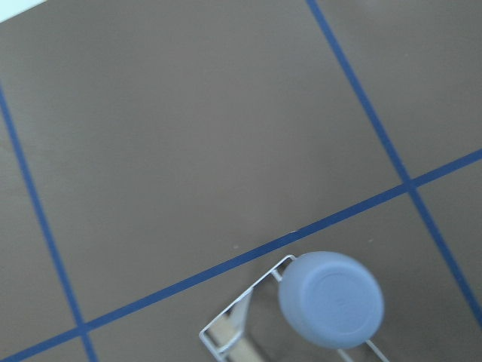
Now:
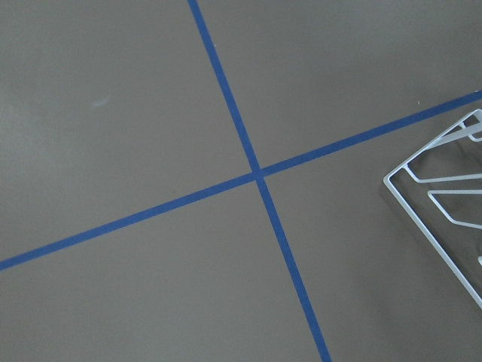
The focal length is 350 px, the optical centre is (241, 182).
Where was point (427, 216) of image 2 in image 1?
out of view
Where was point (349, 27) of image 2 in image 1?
[166, 174]
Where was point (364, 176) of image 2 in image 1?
[184, 327]
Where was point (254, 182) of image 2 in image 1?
[79, 337]
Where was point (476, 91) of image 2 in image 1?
[294, 231]
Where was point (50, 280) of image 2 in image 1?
out of view
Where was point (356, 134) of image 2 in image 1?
[176, 283]
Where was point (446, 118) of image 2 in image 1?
[264, 262]
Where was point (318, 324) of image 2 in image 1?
out of view
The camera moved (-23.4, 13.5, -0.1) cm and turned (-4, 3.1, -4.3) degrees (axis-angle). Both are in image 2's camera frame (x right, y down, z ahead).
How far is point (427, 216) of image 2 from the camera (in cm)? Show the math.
In image 1: out of view, so can't triangulate
Estimated depth ≈ 39.1 cm
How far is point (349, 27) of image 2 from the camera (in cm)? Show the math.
In image 1: (166, 174)
Lens distortion: small
With the camera's turn undone = (166, 174) rotated by (4, -3.1, 4.3) degrees = (147, 143)
Parallax in x = 147 - 349 = -202 px
Pixels from centre = 147 - 241 = -94 px
Depth = (focal length × move right - pixels from centre × move ahead) / parallax = (350 × (-23.4) - (-94) × (-0.1)) / (-202) = (-8190 - 9.4) / (-202) = -8199.4 / (-202) = 40.6 cm
